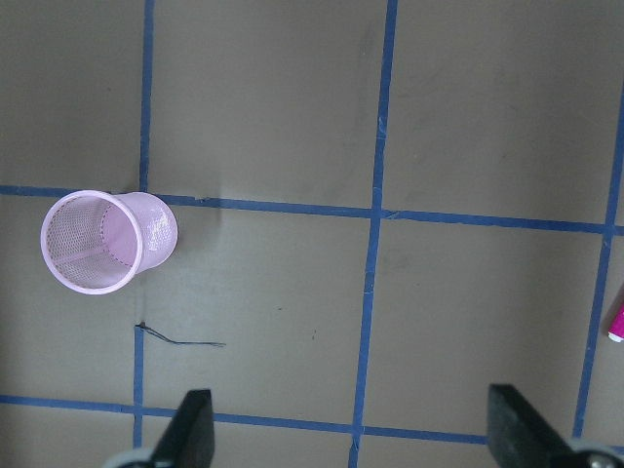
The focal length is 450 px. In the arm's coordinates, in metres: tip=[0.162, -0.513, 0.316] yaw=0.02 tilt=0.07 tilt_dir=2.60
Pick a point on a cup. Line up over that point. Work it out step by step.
Cup: at (105, 240)
Where the gripper would land: (343, 270)
Offset right in the image ≈ -0.255 m
Offset up in the image ≈ 0.036 m
Image right, in the arm's axes = (cos(yaw), sin(yaw)) = (cos(0.02), sin(0.02)) = (1.000, 0.020)
Image up, in the arm's axes = (-sin(yaw), cos(yaw)) = (-0.020, 1.000)
Move = offset right · image right + offset up · image up = -0.255 · (1.000, 0.020) + 0.036 · (-0.020, 1.000) = (-0.256, 0.031) m
Goal = tip + move = (0.162, -0.513) + (-0.256, 0.031) = (-0.094, -0.482) m
Distance to move = √((-0.256)² + 0.031²) = 0.258 m
Lined up before moving (within 0.02 m)? 0.258 ≥ 0.02, so no
